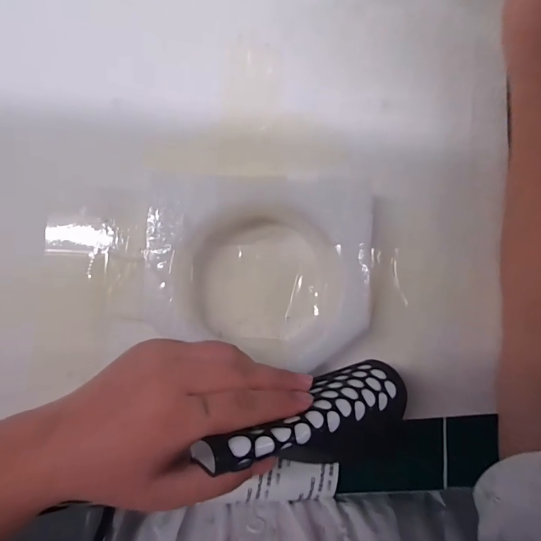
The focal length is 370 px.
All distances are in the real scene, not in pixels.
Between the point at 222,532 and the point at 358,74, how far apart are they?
35.1 cm

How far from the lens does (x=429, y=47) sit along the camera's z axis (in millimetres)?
308

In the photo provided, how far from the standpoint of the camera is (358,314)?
0.25 metres

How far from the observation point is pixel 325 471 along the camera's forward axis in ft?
0.87

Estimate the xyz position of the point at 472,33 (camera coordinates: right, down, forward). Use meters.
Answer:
(0.165, -0.194, 0.304)

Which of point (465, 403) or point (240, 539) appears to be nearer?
point (240, 539)

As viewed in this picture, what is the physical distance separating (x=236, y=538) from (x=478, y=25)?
41.9 centimetres

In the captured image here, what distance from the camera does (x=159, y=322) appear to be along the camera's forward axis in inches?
9.07

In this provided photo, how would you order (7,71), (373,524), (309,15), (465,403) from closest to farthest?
(373,524), (465,403), (309,15), (7,71)

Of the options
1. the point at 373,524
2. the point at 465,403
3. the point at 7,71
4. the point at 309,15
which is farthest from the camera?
the point at 7,71

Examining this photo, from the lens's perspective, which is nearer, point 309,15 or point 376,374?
point 376,374

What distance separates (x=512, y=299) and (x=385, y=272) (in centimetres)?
9.7

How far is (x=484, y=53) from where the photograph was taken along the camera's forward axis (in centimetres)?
30.5

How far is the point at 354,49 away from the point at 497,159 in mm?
147

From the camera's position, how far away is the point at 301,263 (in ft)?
0.91

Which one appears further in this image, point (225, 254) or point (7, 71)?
point (7, 71)

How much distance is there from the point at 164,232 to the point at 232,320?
8.2cm

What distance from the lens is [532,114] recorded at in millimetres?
283

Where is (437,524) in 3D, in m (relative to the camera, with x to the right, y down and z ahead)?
(0.116, 0.176, 0.258)

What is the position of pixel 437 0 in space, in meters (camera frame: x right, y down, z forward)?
(0.135, -0.219, 0.302)

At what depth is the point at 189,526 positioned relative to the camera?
25.3cm

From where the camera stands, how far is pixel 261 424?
175 millimetres

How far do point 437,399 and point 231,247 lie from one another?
0.19 m
